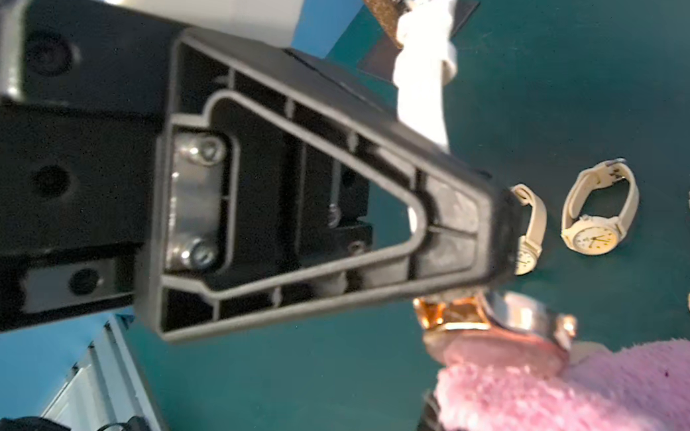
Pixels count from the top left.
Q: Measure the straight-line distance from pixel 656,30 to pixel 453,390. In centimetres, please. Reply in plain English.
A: Straight-line distance, pixel 656,30 to pixel 453,390: 41.5 cm.
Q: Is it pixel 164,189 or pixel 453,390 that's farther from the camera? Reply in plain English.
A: Between pixel 453,390 and pixel 164,189, the one that lies farther from the camera is pixel 164,189.
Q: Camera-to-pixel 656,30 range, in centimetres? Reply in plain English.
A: Pixel 656,30 appears at a camera distance of 34.8 cm.
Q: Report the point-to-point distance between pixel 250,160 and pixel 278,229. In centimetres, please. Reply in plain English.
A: Measured point to point, pixel 250,160 and pixel 278,229 are 1.8 cm apart.
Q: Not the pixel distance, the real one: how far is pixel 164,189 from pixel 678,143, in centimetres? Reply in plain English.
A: The estimated distance from pixel 678,143 to pixel 164,189 is 34.2 cm.
